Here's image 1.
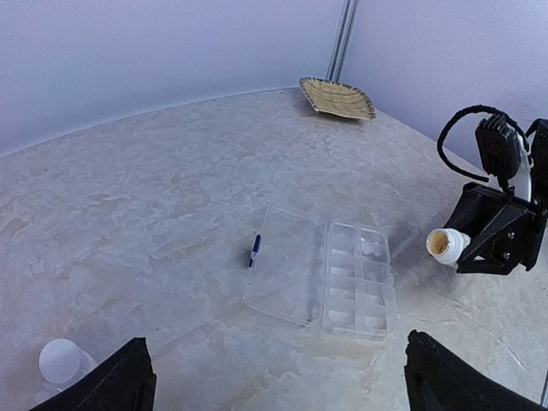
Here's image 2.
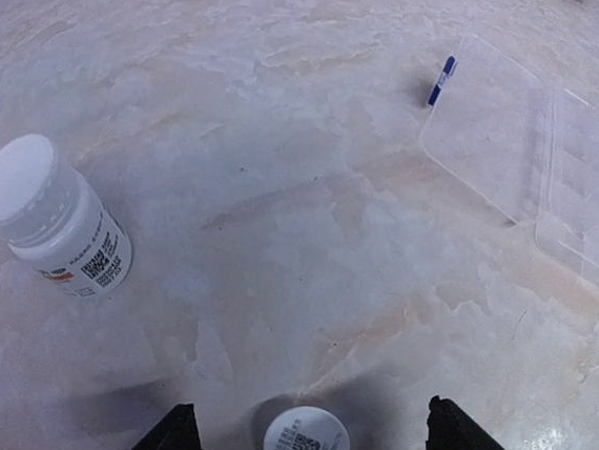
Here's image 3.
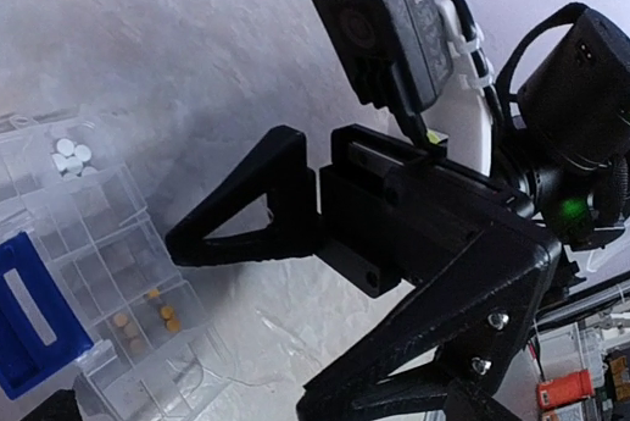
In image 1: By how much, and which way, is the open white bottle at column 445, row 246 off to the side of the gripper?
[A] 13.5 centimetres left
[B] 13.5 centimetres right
B
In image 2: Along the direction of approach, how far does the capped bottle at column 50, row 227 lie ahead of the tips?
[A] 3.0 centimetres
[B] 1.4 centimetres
B
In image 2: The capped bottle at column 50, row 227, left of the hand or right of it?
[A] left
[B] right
A
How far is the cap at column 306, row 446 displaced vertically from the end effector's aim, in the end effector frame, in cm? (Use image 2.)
0.9 centimetres down
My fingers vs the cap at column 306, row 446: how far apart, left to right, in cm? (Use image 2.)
0.2 centimetres left
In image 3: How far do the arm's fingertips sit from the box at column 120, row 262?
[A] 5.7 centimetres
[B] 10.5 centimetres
B
